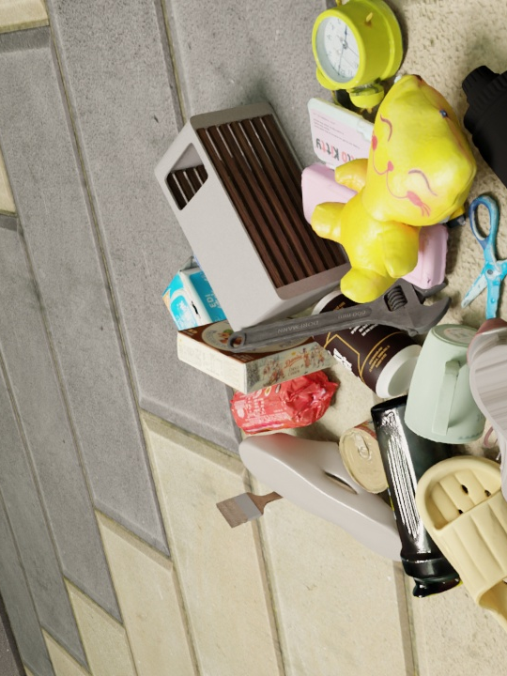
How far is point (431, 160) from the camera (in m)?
0.837
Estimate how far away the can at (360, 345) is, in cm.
96.9
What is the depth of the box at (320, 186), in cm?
88.9
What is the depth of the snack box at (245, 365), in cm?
106.6
